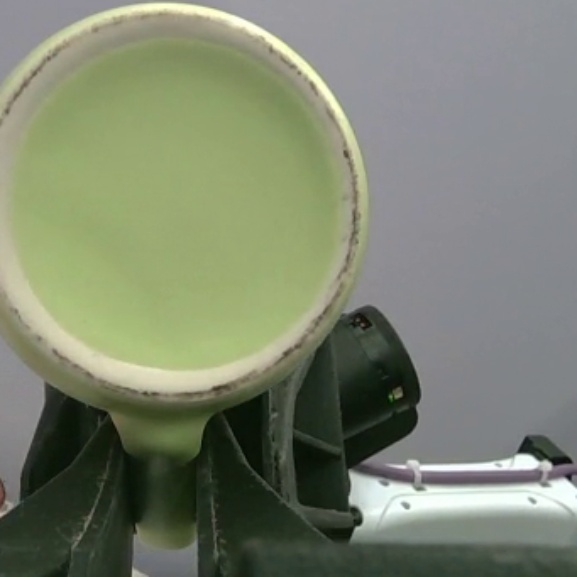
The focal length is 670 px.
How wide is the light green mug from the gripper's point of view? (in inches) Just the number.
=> 2.2
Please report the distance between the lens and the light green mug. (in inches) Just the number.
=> 3.6
